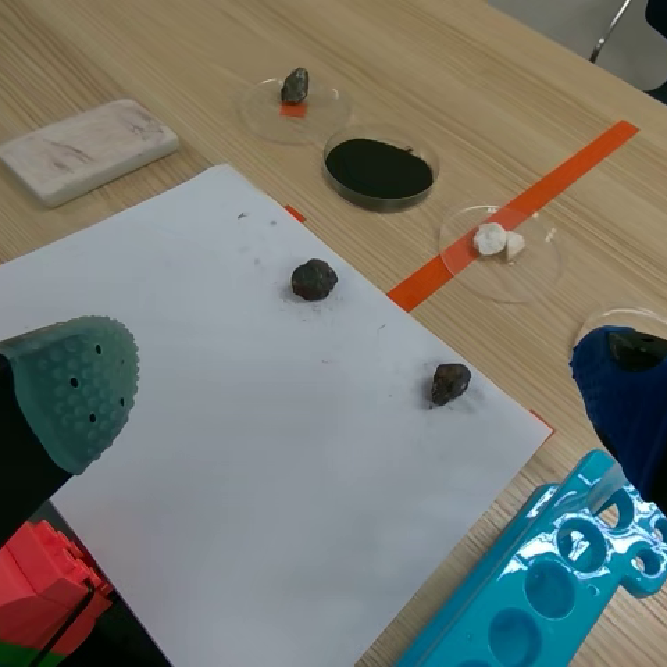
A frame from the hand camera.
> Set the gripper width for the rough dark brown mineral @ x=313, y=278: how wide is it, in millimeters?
26 mm
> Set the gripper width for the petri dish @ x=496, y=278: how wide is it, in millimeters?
93 mm
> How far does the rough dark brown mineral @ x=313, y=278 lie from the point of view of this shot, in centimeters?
33.2 cm
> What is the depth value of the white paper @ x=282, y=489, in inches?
10.9 in
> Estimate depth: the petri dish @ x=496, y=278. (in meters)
0.377 m
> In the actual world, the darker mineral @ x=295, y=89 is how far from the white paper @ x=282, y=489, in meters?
0.323 m
